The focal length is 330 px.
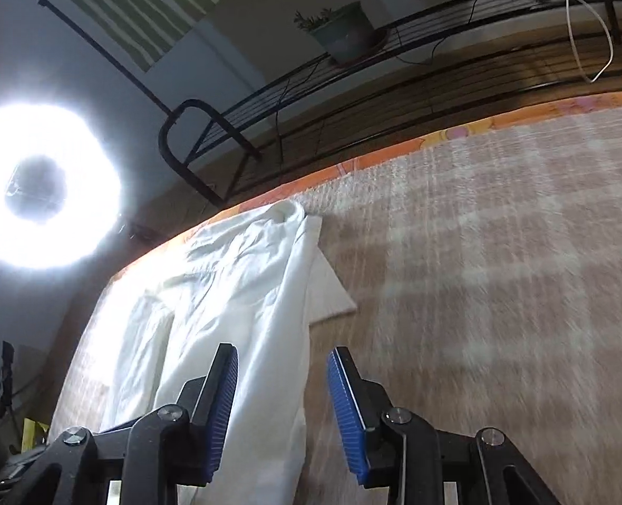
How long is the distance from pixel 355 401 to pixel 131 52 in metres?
0.963

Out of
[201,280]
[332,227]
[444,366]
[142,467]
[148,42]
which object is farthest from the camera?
[148,42]

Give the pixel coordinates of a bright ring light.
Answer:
(37, 187)

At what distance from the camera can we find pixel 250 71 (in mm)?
1040

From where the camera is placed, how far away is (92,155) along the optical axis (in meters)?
0.394

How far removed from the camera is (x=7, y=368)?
46.33 inches

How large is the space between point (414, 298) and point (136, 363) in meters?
0.228

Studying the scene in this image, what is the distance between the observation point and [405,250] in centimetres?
15.8

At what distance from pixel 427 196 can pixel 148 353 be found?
23.6 cm

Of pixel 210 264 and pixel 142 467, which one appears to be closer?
pixel 142 467

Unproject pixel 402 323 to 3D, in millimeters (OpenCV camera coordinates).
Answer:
(40, 30, 136)

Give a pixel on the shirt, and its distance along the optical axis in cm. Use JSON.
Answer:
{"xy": [243, 324], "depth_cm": 18.3}

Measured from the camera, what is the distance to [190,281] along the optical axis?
0.263m

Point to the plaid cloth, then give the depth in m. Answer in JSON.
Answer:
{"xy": [512, 298], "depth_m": 0.113}

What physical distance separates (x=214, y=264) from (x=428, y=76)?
925mm

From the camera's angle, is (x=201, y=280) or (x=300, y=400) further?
(x=201, y=280)

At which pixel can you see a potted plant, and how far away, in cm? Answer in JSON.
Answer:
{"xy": [343, 31], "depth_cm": 60.2}

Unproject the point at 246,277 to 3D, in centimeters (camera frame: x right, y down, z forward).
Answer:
(-4.2, 1.6, 20.6)

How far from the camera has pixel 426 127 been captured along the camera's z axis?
73.7 centimetres

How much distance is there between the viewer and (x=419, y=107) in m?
0.797

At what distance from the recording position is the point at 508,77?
668 millimetres

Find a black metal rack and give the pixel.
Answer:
[433, 39]
